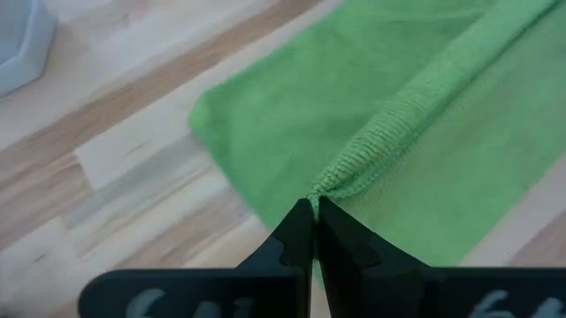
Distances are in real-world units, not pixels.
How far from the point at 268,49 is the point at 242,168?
11.4cm

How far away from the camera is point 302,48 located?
0.257 metres

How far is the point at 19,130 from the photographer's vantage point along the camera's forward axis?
0.240 m

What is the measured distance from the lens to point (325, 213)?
9.0 centimetres

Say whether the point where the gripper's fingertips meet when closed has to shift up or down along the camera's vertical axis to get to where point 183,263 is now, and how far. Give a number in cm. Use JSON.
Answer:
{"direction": "down", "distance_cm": 5.3}

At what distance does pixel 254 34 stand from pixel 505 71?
0.217 m

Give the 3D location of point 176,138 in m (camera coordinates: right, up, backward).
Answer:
(-0.089, 0.019, -0.233)

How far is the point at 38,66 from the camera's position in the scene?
25.2 cm

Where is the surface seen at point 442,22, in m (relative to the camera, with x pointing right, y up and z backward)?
(0.143, 0.127, -0.259)

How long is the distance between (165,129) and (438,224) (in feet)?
0.727

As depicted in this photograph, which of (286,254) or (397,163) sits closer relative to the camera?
(286,254)

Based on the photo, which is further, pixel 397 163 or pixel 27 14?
pixel 27 14

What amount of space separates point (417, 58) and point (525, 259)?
173mm

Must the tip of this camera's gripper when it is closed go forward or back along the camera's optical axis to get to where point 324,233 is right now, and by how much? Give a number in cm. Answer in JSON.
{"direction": "back", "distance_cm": 2.4}

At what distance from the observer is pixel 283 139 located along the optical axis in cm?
22.9

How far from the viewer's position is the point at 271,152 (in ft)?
0.742

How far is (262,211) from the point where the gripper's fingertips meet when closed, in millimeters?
107

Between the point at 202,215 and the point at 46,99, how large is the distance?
180 millimetres

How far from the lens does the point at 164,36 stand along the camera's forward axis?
0.876ft

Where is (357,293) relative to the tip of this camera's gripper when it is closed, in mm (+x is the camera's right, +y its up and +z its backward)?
(5, -9, 49)

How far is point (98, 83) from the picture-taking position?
0.253m

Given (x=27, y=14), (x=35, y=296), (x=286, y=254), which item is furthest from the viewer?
(x=27, y=14)

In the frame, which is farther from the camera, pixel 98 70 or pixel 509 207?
pixel 98 70

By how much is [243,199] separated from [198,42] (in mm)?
154

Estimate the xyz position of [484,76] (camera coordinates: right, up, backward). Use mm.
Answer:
(163, 70, -233)

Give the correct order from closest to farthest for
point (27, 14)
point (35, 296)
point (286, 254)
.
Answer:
point (286, 254), point (35, 296), point (27, 14)

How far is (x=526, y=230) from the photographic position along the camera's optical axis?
0.201 metres
